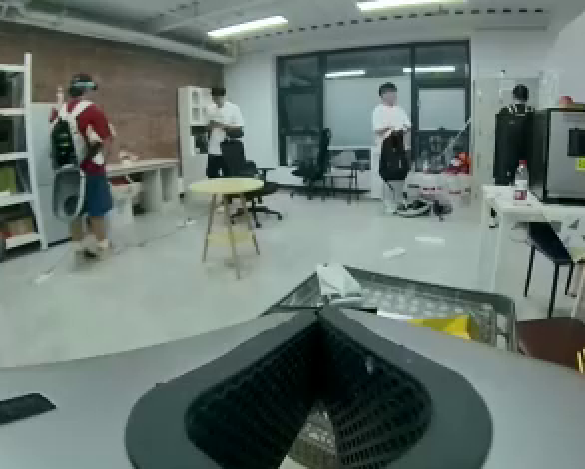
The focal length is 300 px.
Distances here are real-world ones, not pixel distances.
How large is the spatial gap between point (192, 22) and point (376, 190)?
3885 millimetres

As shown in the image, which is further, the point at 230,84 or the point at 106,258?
the point at 230,84

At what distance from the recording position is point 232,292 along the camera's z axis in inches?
87.29

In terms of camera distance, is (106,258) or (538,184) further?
(106,258)

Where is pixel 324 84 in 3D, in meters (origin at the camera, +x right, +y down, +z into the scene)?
(0.554, -2.645, 4.872)

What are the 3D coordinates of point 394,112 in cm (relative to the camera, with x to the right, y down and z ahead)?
(128.3, -149.9, 342.1)

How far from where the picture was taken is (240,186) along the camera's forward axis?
229.8 centimetres

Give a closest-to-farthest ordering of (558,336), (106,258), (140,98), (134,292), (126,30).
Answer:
1. (558,336)
2. (134,292)
3. (106,258)
4. (126,30)
5. (140,98)

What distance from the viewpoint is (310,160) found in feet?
16.135

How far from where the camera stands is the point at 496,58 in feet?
10.947

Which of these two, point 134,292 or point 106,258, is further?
point 106,258

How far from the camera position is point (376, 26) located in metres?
3.965

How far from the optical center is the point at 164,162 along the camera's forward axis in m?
4.142

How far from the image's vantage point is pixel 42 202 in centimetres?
271.8

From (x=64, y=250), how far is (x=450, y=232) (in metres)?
4.043

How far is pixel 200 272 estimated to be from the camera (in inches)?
98.92

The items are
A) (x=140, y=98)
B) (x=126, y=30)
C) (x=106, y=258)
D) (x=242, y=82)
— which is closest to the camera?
(x=106, y=258)

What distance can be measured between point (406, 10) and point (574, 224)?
395.8cm

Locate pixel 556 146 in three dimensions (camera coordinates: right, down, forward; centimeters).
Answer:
(125.8, -35.8, 109.4)

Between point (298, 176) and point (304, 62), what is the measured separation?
2178 millimetres

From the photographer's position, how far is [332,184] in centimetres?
494.8

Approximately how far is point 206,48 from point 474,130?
4625 millimetres

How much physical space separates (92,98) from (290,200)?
3241 millimetres
